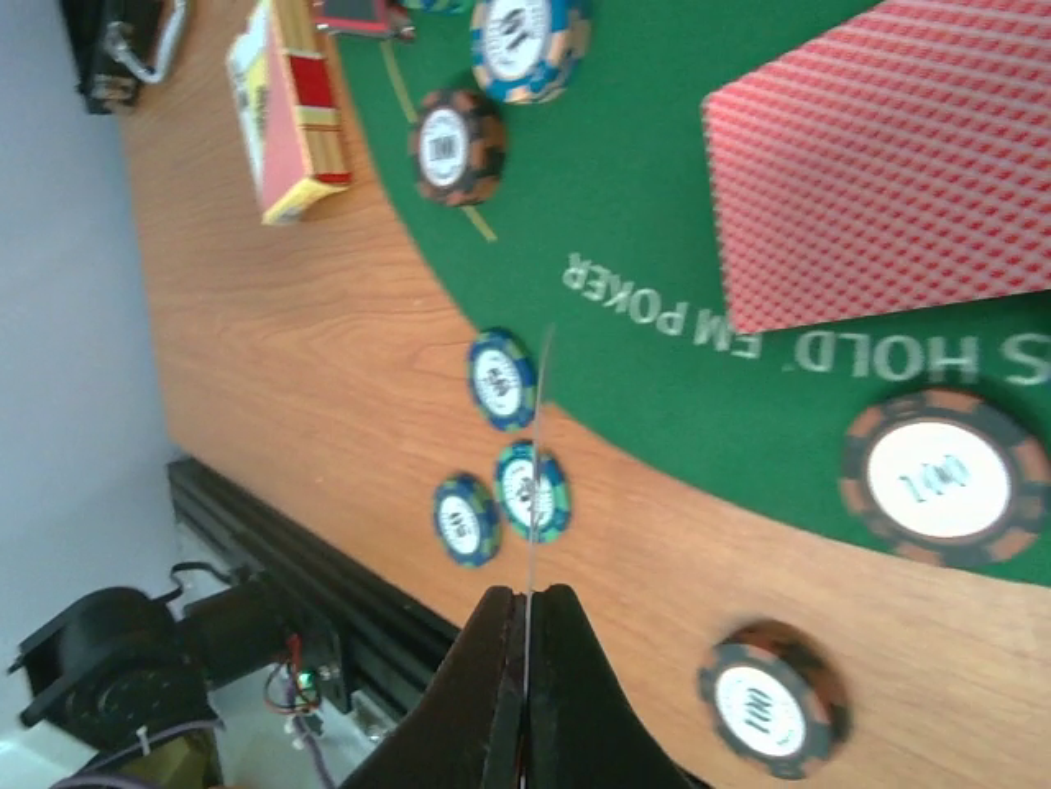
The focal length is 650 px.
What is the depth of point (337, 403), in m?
0.359
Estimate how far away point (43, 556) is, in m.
0.623
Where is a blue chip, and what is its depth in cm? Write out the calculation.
Pixel: (501, 377)
Edges: (490, 331), (515, 430)
Span in the image = √((515 - 490)² + (430 - 331)²) = 102 px
Real span ≈ 3.8 cm
Distance = focal length × real span / span in the image = 650 × 3.8 / 102 = 24.2 cm
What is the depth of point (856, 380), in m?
0.153
